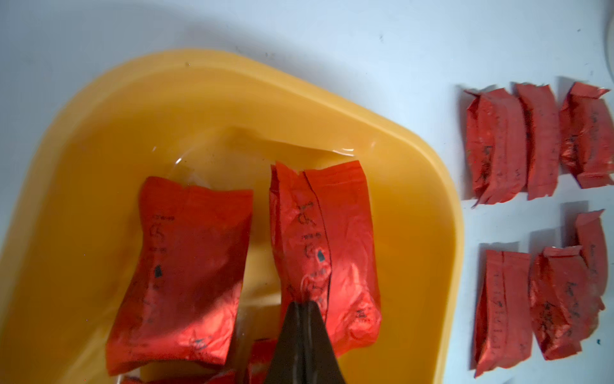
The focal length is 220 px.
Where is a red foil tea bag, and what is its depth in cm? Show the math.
Location: (176, 317)
Edge pixels: (134, 273), (239, 294)
Span in pixels = √((239 - 134)² + (294 - 273)²) = 107 px
True span ≈ 4.9 cm
Distance = focal length × true span / span in pixels = 220 × 4.9 / 107 = 10.1 cm
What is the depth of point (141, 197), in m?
0.104
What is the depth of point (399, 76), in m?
0.174
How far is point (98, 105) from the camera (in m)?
0.064
